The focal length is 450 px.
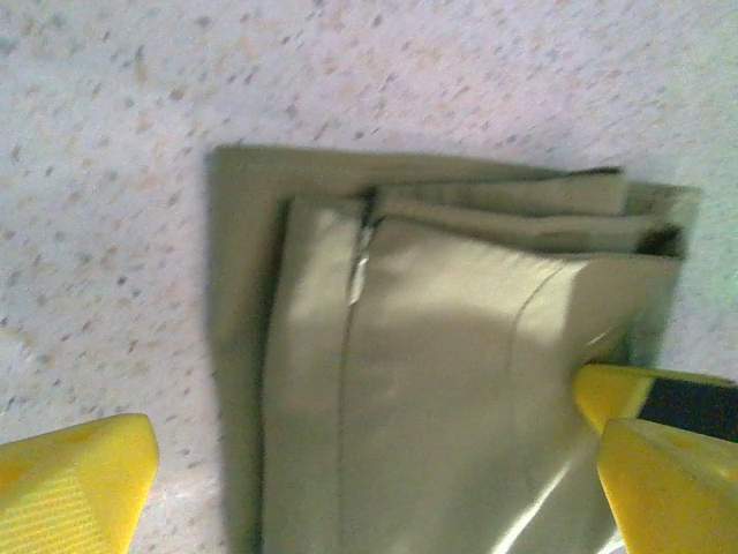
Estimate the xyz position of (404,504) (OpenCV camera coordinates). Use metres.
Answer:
(0.014, 0.088, 0.172)

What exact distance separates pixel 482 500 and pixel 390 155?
14.8 centimetres

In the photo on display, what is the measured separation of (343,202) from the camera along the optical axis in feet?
0.499

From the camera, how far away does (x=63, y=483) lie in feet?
0.225

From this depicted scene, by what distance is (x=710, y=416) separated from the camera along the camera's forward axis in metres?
0.172

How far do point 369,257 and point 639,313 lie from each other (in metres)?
0.149

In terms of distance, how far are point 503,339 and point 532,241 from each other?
0.140 ft

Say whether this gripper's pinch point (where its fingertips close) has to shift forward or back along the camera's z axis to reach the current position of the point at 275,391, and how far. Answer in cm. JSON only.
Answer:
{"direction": "forward", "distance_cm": 5.6}

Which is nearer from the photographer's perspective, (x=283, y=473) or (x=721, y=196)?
(x=283, y=473)

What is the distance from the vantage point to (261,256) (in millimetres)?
152

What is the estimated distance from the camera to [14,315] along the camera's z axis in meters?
0.123

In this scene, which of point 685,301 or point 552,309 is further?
point 685,301

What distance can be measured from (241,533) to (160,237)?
11.1 centimetres

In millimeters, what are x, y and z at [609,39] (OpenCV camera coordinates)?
(116, -114, 213)

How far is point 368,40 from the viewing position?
158mm

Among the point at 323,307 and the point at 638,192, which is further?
the point at 638,192

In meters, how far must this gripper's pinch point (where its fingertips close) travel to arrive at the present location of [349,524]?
0.090

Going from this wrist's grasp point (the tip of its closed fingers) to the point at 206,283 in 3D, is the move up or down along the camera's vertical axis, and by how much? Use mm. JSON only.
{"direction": "up", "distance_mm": 32}

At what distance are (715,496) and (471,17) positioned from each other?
175 millimetres

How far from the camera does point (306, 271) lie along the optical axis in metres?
0.146

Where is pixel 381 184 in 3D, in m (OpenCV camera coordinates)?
(0.005, -0.035, 0.168)

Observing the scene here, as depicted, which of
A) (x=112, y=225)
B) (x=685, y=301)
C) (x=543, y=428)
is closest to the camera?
(x=112, y=225)

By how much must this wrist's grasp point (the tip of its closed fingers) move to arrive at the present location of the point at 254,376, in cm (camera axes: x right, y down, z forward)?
(-4.1, 0.1, 6.4)

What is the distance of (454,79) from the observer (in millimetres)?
177

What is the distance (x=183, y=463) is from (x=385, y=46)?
0.162 m

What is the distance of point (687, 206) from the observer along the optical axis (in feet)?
0.800

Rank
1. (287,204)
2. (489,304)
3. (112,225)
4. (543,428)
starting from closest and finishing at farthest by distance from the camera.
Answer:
(112,225) < (287,204) < (489,304) < (543,428)
